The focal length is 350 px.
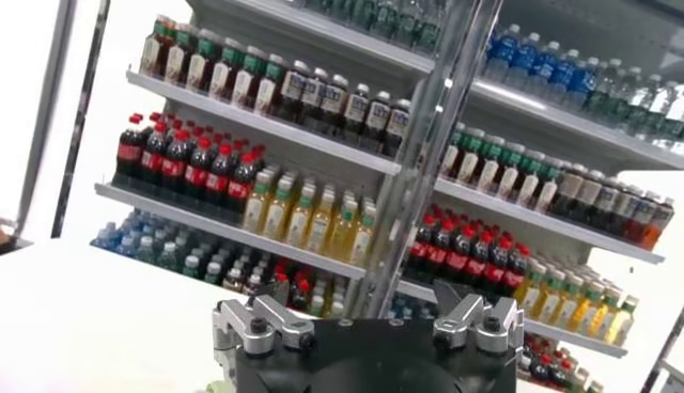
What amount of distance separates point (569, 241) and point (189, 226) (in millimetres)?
1598

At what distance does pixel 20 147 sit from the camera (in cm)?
168.9

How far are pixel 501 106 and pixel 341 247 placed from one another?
75.6 centimetres

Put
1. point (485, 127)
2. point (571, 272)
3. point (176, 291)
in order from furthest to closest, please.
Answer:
point (485, 127), point (571, 272), point (176, 291)

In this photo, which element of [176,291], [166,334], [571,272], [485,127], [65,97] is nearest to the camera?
[166,334]

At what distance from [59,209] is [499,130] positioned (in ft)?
5.169

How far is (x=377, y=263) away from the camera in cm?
109.2

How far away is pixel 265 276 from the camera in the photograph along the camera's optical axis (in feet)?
4.033

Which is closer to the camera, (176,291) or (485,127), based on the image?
(176,291)

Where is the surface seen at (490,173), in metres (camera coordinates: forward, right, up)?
(1.174, 0.494, 0.096)

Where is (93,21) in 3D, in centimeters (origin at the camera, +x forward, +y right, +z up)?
(159.7, -113.7, 82.4)

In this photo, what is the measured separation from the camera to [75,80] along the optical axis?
64.32 inches

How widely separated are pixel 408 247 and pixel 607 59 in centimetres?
118.3

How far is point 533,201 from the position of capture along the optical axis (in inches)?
47.68

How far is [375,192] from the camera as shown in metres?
1.492

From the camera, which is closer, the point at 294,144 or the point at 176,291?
the point at 176,291

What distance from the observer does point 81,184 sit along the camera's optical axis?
166.2 centimetres

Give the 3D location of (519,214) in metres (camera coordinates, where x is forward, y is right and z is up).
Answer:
(1.171, 0.593, -0.040)

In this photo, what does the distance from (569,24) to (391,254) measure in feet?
3.875

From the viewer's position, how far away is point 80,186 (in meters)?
1.662

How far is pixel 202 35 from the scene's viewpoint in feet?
3.534

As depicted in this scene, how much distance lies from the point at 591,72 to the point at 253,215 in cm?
123.0

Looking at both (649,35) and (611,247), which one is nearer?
(611,247)
